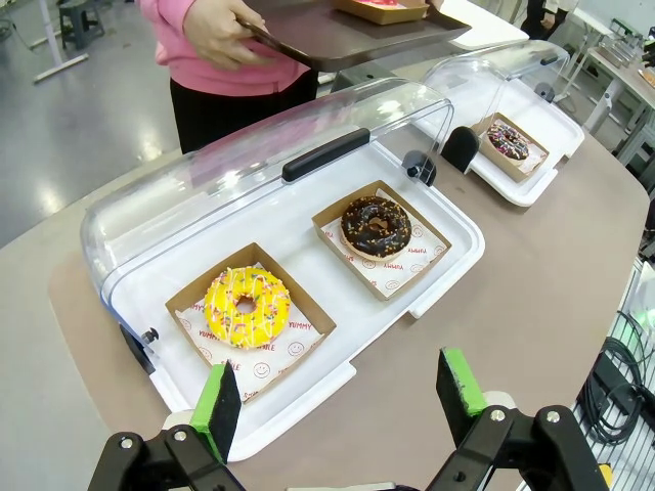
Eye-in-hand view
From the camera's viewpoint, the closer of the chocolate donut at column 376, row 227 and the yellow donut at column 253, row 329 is the yellow donut.
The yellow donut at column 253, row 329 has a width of 9.3 centimeters.
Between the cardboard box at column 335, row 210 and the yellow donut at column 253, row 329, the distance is 19.6 centimeters.
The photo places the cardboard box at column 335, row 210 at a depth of 48.7 centimeters.
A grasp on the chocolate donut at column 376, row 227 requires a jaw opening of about 9.1 centimeters.
